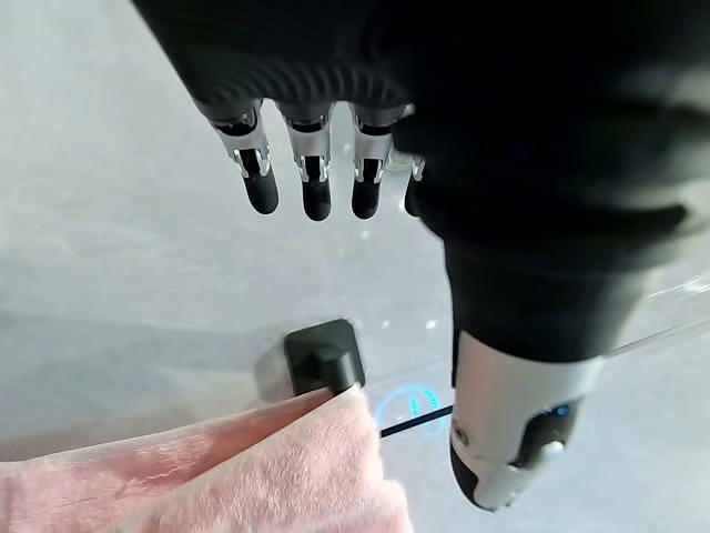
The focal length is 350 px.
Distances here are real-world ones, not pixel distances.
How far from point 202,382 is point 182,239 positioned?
0.12m

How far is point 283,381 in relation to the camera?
304 mm

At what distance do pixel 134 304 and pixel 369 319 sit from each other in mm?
195

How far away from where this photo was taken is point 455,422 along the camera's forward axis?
0.12m

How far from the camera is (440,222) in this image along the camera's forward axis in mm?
71

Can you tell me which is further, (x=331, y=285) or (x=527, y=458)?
(x=331, y=285)

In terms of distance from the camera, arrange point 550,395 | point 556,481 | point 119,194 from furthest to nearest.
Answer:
point 556,481, point 119,194, point 550,395

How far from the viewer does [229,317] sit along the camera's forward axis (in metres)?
0.29

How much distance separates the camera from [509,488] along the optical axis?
121mm

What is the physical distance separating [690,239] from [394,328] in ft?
0.91

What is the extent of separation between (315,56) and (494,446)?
0.369 ft

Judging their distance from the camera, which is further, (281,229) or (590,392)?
(590,392)

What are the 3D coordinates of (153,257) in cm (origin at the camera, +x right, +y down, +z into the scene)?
(-16.9, -2.4, 28.2)

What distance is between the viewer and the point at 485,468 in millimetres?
113

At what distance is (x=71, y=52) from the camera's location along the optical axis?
0.27 meters

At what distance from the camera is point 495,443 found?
0.10 metres

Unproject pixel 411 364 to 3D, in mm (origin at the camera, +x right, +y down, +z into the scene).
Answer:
(47, 76, 337)

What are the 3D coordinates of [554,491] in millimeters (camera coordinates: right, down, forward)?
(205, 218, 372)

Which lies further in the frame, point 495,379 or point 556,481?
point 556,481

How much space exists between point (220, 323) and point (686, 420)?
532mm

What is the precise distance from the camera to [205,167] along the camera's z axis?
29.5 cm

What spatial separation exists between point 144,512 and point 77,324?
148mm

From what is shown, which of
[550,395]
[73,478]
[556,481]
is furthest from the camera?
[556,481]
